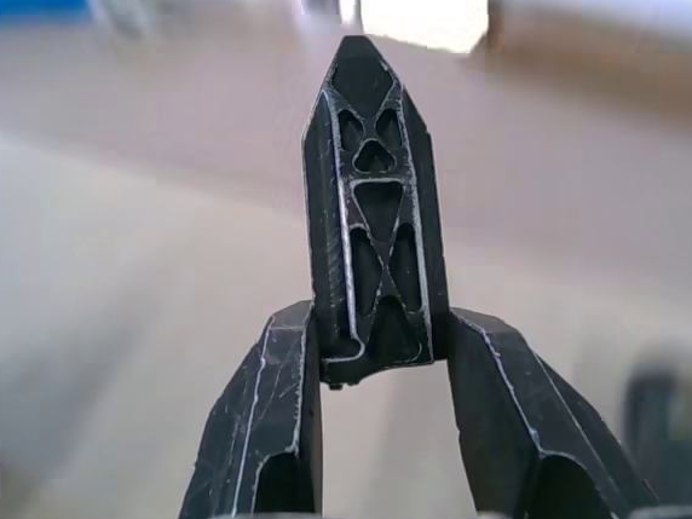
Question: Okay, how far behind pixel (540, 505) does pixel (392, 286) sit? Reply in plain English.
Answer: Relative to the camera, pixel (392, 286) is deeper than pixel (540, 505) by 1.1 inches.

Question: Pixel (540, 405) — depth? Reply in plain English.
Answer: The z-distance from the camera to pixel (540, 405) is 2.6 inches.

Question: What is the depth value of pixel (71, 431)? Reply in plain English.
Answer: From the lens, pixel (71, 431) is about 7.4 inches away.

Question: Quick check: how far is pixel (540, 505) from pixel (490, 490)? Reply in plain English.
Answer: Measured point to point, pixel (540, 505) and pixel (490, 490) are 0.4 inches apart.

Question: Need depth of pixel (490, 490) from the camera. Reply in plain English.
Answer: The distance from the camera to pixel (490, 490) comes out to 2.8 inches.

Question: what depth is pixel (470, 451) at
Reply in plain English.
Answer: Pixel (470, 451) lies at roughly 3.1 inches from the camera.

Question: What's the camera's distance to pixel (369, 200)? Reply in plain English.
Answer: The distance from the camera to pixel (369, 200) is 3.7 inches.

